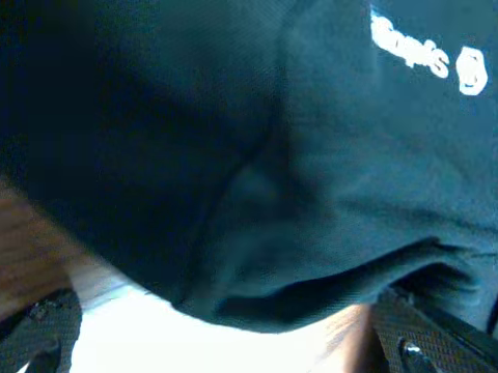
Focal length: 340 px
depth of the black garment near x=285, y=174
I need it in inches. A rough figure will do. Format: JSON
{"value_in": 5}
Which horizontal and vertical shift centers the end effector on the black garment near x=285, y=174? I need it in inches. A rough figure will do. Format: JSON Count left and down as positive.
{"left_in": -1, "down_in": -1}
